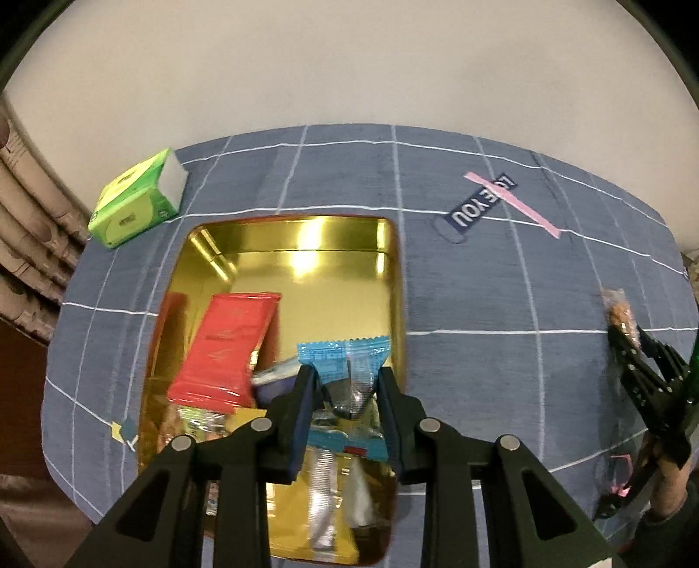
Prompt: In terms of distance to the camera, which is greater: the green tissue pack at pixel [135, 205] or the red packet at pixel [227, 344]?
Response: green tissue pack

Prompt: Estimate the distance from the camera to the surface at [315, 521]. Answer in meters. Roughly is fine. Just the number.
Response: 0.10

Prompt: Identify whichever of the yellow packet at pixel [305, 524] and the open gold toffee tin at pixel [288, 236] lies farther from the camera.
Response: open gold toffee tin

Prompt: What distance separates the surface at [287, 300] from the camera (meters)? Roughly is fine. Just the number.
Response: 0.22

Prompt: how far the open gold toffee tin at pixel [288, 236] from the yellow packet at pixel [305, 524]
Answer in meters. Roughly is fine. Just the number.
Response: 0.21

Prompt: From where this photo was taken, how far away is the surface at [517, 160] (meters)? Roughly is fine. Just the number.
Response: 0.29

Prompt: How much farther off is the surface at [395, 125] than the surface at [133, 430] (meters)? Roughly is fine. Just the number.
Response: 0.15

